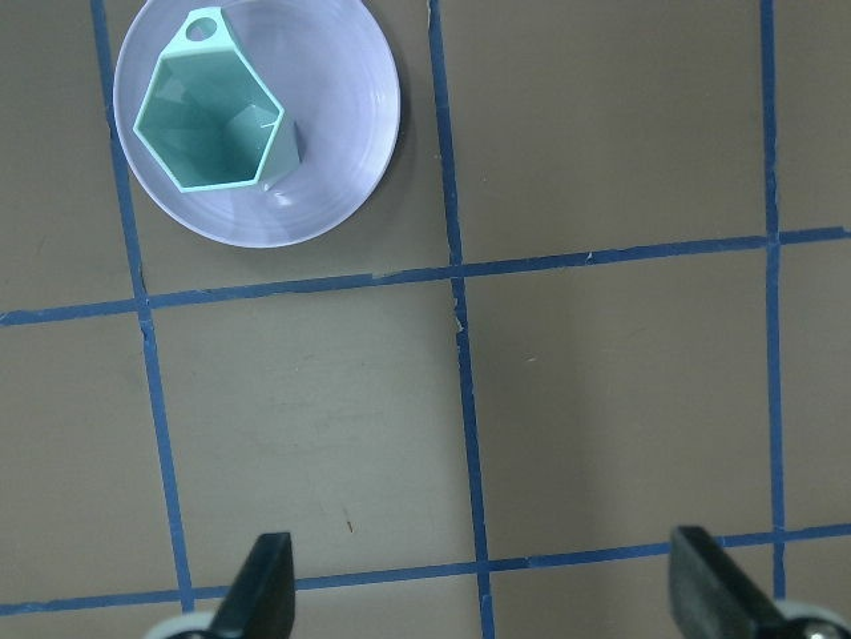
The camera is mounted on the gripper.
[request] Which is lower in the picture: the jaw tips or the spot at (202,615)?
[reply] the spot at (202,615)
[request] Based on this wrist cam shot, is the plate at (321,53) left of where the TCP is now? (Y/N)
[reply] Y
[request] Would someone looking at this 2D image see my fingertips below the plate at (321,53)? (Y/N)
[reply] Y
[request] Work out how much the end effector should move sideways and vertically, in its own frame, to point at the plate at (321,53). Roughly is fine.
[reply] 9cm to the left, 22cm up
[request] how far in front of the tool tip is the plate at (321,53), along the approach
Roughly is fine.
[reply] 31cm
